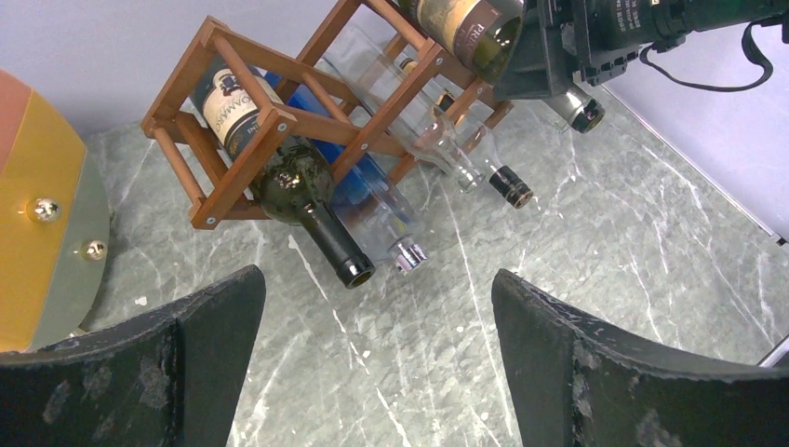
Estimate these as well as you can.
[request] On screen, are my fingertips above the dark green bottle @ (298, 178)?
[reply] No.
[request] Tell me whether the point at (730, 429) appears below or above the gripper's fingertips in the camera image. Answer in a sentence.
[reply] The point at (730, 429) appears below the gripper's fingertips in the camera image.
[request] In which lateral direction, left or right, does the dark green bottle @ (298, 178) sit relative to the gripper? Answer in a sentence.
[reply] To center on the dark green bottle @ (298, 178), the arm must translate left.
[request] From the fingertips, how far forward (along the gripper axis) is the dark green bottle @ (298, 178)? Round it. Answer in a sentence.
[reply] Counting only the direction the gripper points, the dark green bottle @ (298, 178) is ahead of the jaw tips by 17 cm.
